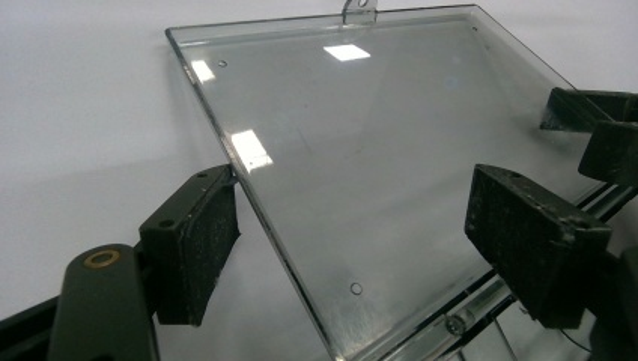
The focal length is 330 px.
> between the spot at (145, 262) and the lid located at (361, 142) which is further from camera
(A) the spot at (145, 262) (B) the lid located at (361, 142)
B
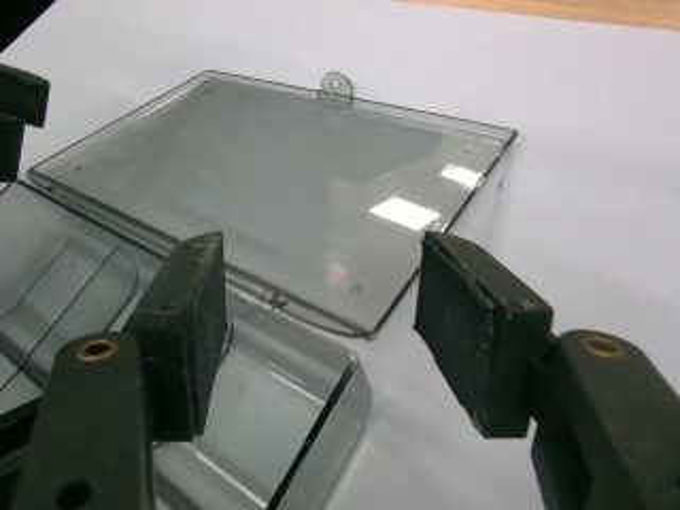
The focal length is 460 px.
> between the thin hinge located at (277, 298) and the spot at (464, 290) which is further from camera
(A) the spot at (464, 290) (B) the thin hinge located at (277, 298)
B
